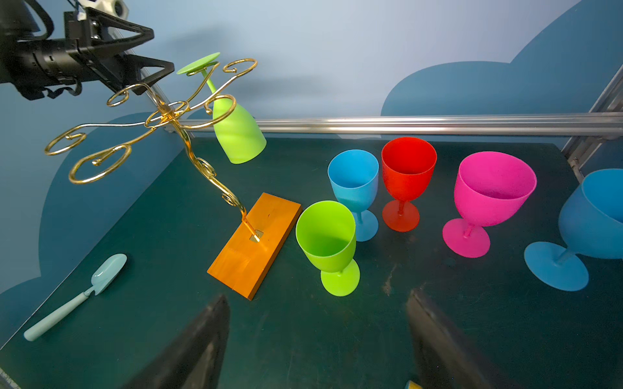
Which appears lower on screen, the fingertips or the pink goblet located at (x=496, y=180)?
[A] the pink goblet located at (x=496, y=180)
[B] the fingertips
B

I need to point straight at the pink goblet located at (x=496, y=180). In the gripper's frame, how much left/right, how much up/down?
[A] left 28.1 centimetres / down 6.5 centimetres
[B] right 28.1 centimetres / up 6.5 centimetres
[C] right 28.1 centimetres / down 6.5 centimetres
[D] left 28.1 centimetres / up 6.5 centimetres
C

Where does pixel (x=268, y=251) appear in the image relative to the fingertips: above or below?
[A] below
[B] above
B

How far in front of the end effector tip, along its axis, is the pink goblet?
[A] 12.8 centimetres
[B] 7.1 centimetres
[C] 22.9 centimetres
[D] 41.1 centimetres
C

